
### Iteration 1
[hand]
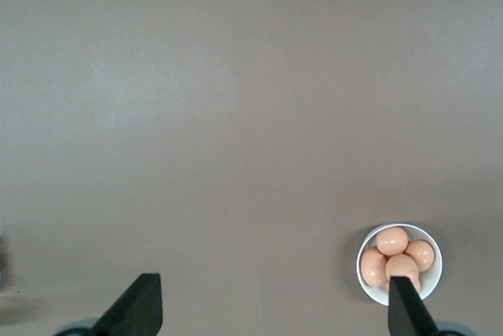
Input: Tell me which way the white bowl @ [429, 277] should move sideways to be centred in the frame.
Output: left
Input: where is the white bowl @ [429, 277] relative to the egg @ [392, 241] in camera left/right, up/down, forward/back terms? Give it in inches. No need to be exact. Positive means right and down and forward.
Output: (+2, +2, +0)

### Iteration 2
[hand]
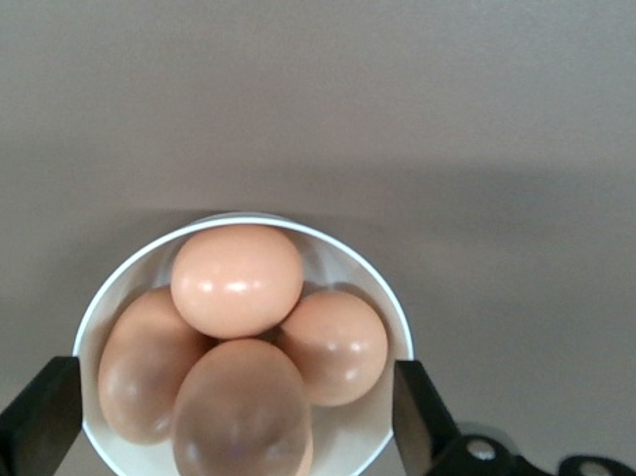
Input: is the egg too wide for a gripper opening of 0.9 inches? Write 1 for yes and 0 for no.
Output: 1
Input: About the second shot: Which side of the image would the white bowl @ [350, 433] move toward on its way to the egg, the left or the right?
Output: left
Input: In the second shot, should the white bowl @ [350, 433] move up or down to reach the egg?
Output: up
